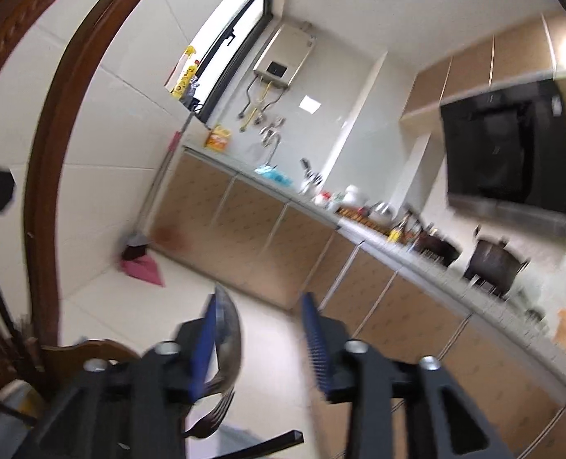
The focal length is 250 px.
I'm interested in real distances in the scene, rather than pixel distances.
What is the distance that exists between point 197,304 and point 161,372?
4.441 feet

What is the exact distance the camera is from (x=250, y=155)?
76.88 inches

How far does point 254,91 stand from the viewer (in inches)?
73.16

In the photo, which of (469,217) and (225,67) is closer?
(469,217)

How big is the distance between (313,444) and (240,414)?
0.318 meters

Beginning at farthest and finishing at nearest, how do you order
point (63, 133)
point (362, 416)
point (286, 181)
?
point (286, 181)
point (63, 133)
point (362, 416)

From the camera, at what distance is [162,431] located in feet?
0.141

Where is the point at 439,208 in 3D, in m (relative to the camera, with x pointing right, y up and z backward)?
(1.074, 0.150, -1.491)

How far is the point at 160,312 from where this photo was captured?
1.049 meters

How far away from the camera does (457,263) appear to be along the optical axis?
3.808 ft

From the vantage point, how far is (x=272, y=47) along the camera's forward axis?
1696 mm

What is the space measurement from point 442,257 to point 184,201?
151.6cm

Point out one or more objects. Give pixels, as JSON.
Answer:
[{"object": "spoon", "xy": [228, 339]}]

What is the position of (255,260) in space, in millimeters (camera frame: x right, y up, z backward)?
(-181, -199, -1636)

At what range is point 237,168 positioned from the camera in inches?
59.44

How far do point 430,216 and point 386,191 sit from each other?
401 mm

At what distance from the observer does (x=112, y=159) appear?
744 millimetres

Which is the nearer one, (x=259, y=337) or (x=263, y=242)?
(x=259, y=337)
